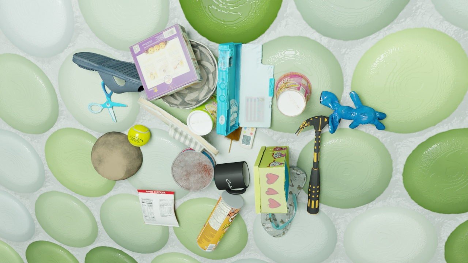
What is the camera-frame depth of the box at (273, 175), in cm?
87.2
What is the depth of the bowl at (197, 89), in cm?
88.0
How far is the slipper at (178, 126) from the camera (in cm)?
94.8
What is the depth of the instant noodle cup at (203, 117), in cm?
91.1
